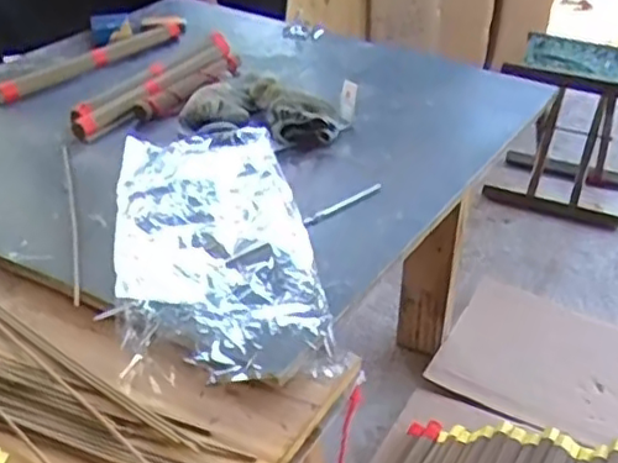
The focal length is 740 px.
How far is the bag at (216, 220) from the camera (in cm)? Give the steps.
Endpoints: (240, 127), (238, 381)
Actual size ≈ 24.0 cm
Size in pixels = √((240 − 238)² + (381 − 127)²) = 254 px
Distance from the camera = focal length × actual size ÷ size in pixels = 740 × 24.0 ÷ 254 = 69.9 cm
